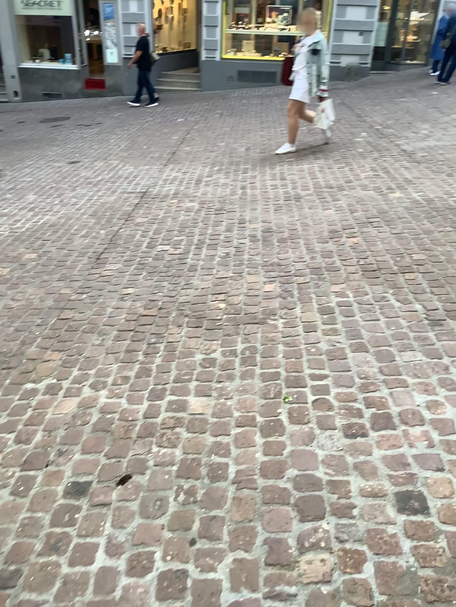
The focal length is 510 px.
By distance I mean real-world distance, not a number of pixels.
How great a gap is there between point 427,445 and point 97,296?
221 cm

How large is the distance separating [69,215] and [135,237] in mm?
1045

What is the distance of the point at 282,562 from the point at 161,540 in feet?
1.30

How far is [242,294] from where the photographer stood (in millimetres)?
3139

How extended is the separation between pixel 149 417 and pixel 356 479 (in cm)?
90

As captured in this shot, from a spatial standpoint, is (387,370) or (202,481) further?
(387,370)

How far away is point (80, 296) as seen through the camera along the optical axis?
3.33m

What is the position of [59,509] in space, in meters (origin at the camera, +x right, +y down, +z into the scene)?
(-0.59, 0.75, 1.78)

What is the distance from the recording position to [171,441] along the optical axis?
2041 mm

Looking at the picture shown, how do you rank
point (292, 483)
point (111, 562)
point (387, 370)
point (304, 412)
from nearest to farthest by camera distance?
point (111, 562) → point (292, 483) → point (304, 412) → point (387, 370)

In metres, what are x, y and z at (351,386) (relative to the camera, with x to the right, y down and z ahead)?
(0.55, 0.40, 2.23)

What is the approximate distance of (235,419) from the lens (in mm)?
2121

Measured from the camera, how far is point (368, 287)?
3.06 meters

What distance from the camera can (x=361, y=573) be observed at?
146cm

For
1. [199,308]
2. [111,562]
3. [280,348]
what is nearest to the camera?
[111,562]

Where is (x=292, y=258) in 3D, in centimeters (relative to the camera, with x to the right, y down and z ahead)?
(46, -27, 355)

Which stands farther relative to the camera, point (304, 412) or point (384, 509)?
point (304, 412)

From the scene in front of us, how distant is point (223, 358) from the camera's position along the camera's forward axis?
2543 millimetres

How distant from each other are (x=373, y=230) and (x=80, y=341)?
2.35 meters

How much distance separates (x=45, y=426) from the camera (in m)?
2.19

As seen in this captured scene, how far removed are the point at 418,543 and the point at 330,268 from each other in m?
2.05

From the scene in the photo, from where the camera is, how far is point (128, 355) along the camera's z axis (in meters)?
2.64

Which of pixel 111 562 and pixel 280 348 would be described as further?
pixel 280 348
